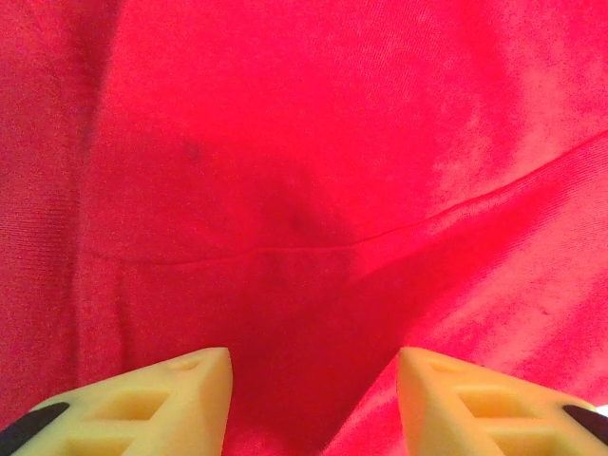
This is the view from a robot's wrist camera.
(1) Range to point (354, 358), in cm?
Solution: 11 centimetres from the camera.
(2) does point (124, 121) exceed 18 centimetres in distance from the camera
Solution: No
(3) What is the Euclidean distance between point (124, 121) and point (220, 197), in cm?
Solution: Looks like 3 centimetres.
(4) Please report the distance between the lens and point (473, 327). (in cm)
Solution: The depth is 11 centimetres.
